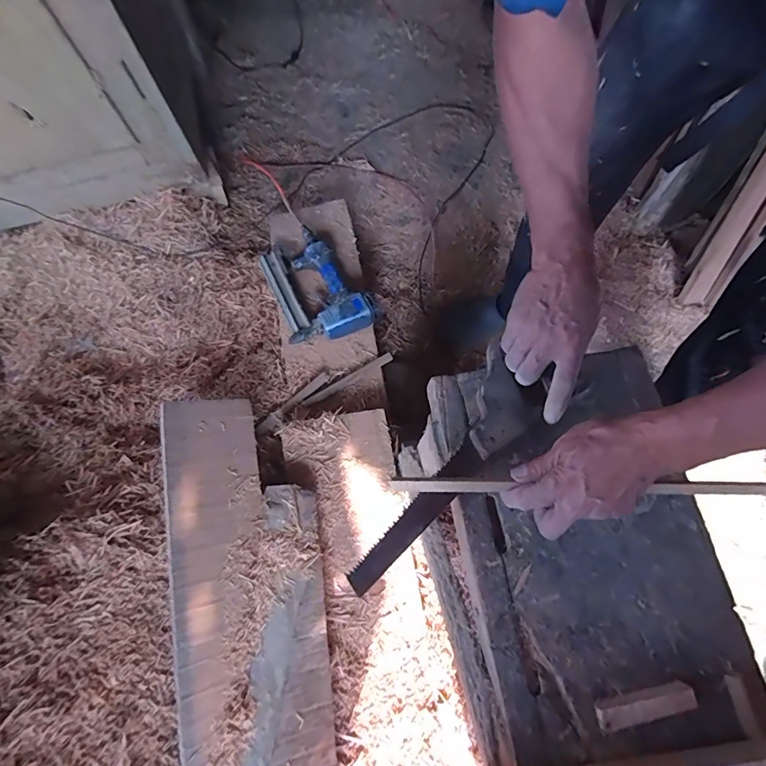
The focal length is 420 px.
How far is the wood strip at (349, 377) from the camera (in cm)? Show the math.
Edges: (303, 405), (392, 355)
Physical span ≈ 18.8 cm
Span in the image = √((392 - 303)² + (405 - 355)²) = 102 px
Depth = focal length · physical span / span in the image = 420 · 18.8 / 102 = 77.4 cm
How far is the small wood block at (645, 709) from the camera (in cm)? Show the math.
Edges: (597, 718), (694, 693)
Physical span ≈ 9.2 cm
Span in the image = √((694 - 597)² + (718 - 693)²) = 100 px
Depth = focal length · physical span / span in the image = 420 · 9.2 / 100 = 38.6 cm
